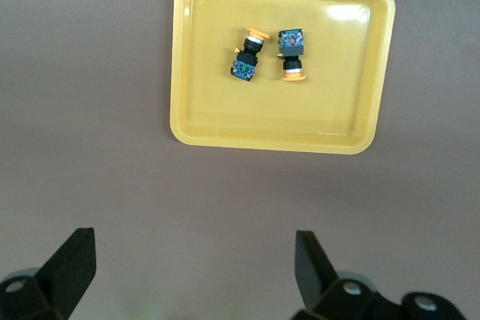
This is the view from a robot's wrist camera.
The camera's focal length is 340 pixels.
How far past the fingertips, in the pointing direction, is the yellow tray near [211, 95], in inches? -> roughly 16.2in
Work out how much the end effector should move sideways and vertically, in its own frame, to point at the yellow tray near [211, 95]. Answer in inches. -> left 0.1in and up 1.6in
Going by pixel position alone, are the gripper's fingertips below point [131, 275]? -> no
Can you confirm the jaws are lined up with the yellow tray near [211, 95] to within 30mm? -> no
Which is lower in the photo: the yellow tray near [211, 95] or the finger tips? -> the finger tips
